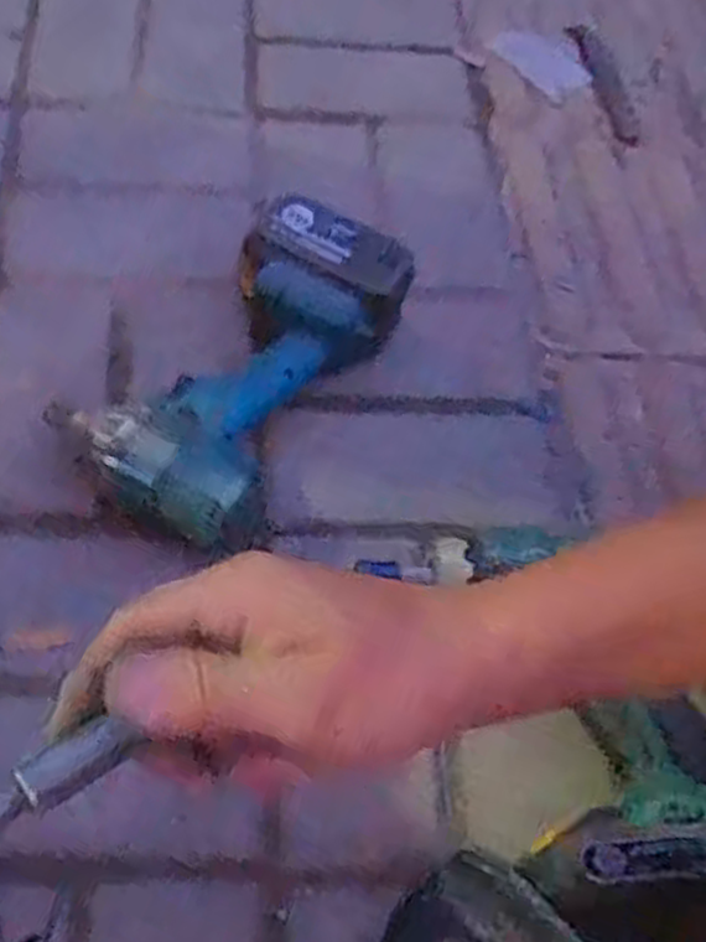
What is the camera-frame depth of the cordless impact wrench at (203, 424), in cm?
61.2
